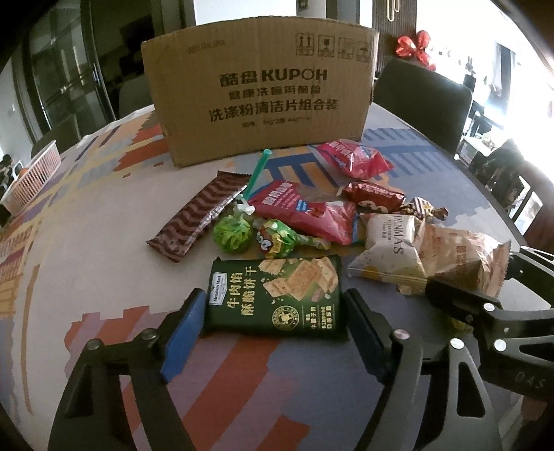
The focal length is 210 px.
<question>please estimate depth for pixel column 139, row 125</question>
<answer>I'd estimate 14.3 inches.</answer>
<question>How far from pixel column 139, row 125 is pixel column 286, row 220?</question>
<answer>They're about 17.9 inches apart.</answer>
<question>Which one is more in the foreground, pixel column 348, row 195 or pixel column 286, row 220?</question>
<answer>Pixel column 286, row 220 is nearer the lens.</answer>
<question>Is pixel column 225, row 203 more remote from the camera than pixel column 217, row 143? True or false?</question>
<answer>False.</answer>
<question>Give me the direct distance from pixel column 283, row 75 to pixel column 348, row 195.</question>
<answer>Around 5.0 inches, point to point.</answer>
